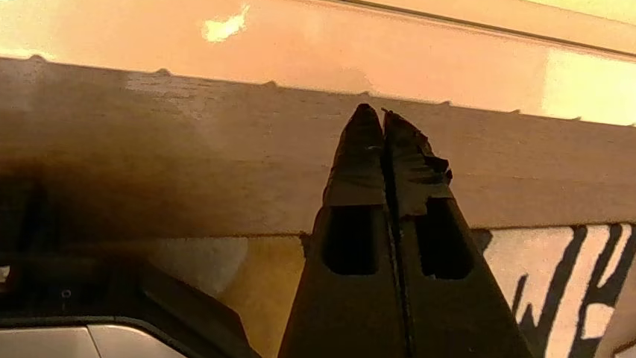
Question: What distance is the spot at pixel (x=21, y=348) from the camera at (centimeters)? Roughly is fine. Number only.
Answer: 29

Question: the depth at the spot at pixel (x=293, y=183) (centimeters)? Roughly is fine. Number only.
Answer: 58

Question: Based on this photo, what's the distance between the spot at pixel (x=285, y=222) and the spot at pixel (x=7, y=338) (centimeters)? Roughly is fine. Number only.
Answer: 34

Question: Say the depth of the spot at pixel (x=137, y=226). Give it in centimeters. Roughly is fine. Number only.
Answer: 54

Question: From the camera's point of view, is the spot at pixel (x=285, y=222) or the spot at pixel (x=17, y=131) farther away?
Answer: spot at pixel (x=285, y=222)

Question: Guess how far the spot at pixel (x=121, y=235) is from the lens. Give it in centimeters. Roughly is fine. Number only.
Answer: 54

Question: Work out how far the spot at pixel (x=7, y=338) is from the camera's viewpoint. Give it in centimeters. Roughly is fine. Number only.
Answer: 28

